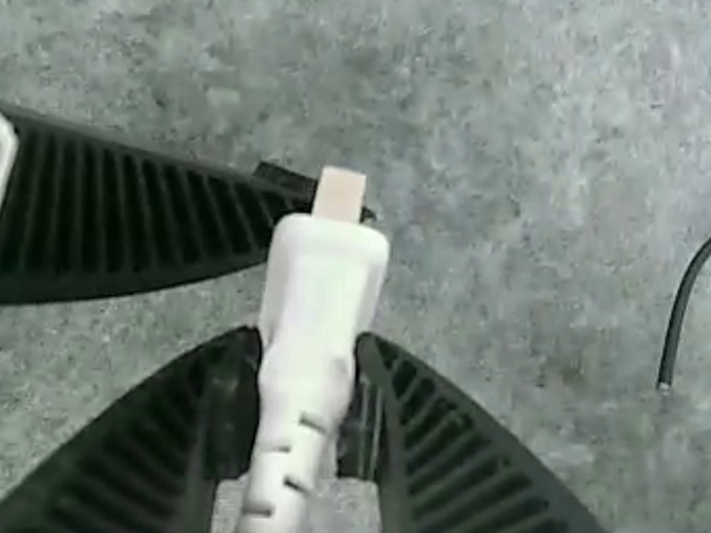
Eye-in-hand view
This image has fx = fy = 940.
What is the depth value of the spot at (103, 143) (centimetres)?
It's about 11 centimetres away.
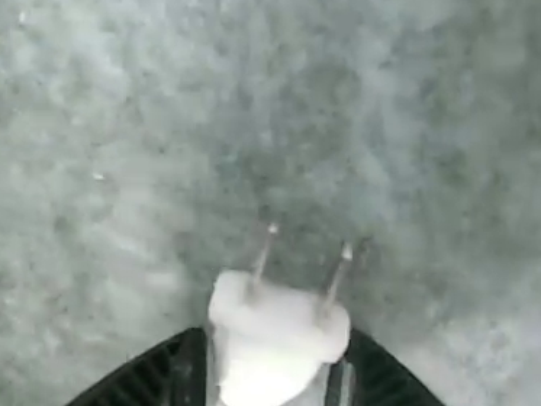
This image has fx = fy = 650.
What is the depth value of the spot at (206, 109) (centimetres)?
It's about 11 centimetres away.
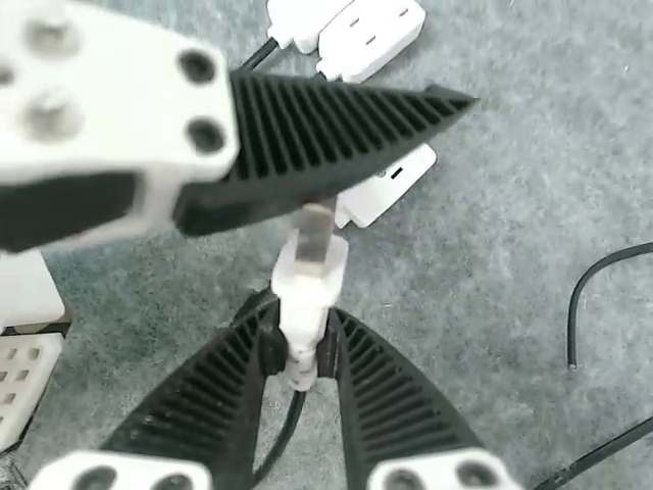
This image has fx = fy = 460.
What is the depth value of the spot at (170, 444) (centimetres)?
It's about 8 centimetres away.
